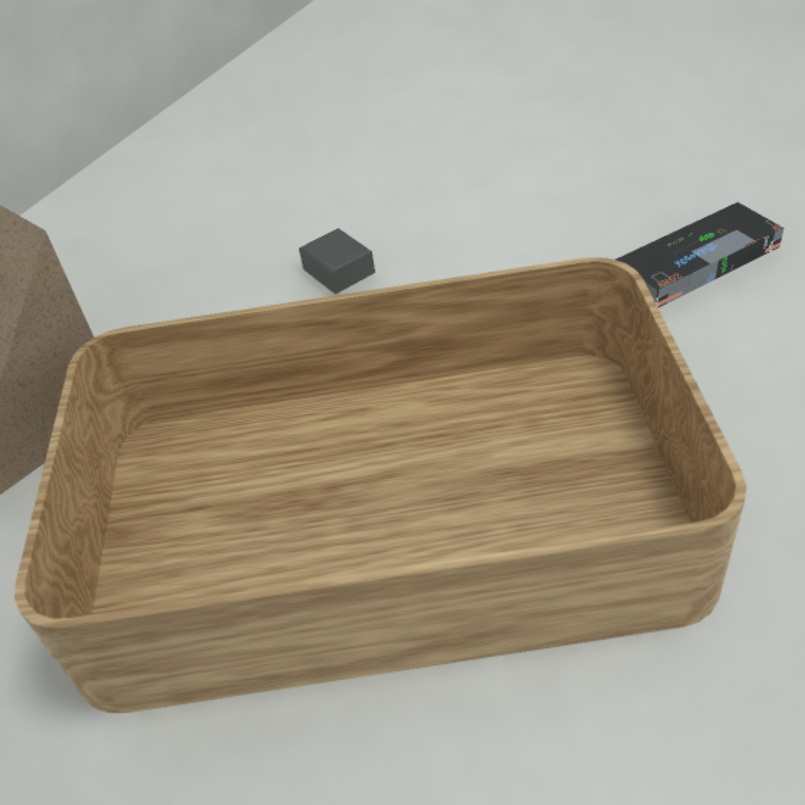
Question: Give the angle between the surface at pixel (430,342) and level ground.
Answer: 90°

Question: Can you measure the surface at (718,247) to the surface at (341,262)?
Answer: 19 centimetres

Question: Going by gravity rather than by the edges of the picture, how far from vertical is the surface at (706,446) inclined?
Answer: 0°

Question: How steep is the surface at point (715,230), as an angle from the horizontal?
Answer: 0°

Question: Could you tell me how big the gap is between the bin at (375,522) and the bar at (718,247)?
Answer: 4 centimetres

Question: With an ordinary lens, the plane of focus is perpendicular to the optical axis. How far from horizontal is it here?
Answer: 46°

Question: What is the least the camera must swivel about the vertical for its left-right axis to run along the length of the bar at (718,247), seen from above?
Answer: 30°

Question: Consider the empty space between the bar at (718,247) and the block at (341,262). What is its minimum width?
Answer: 13 centimetres

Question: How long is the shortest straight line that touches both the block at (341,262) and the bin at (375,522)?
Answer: 8 centimetres

